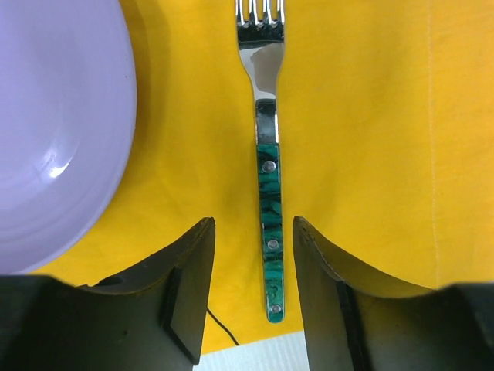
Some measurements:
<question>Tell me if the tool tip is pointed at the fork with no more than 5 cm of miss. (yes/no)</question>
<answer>No</answer>
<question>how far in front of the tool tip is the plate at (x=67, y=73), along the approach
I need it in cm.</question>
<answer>5.0 cm</answer>
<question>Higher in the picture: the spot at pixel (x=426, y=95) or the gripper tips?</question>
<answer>The spot at pixel (x=426, y=95)</answer>
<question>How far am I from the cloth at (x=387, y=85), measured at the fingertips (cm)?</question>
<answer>10.0 cm</answer>
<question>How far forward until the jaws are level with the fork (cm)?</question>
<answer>6.7 cm</answer>
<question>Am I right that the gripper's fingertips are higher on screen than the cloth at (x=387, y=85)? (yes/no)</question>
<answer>No</answer>
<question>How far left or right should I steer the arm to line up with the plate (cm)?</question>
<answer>Left: 8.9 cm</answer>
